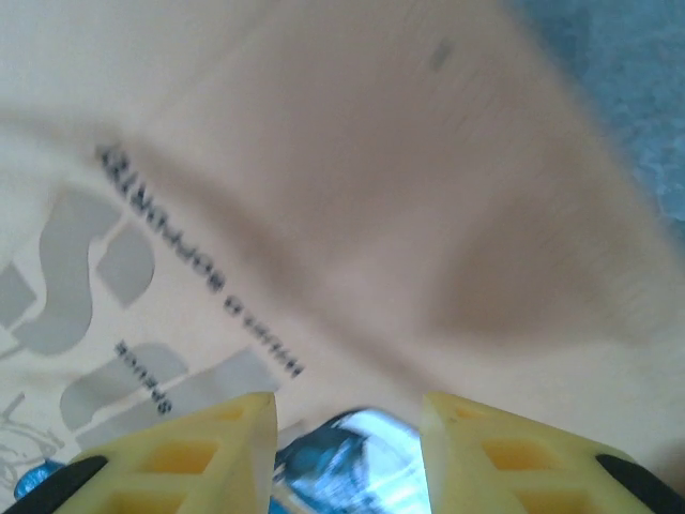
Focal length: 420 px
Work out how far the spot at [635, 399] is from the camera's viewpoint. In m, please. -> 0.099 m
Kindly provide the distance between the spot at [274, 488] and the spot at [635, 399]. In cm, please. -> 12.3 cm
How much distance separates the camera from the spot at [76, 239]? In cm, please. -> 13.4 cm
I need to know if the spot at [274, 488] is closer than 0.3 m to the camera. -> yes
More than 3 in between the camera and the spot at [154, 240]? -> yes
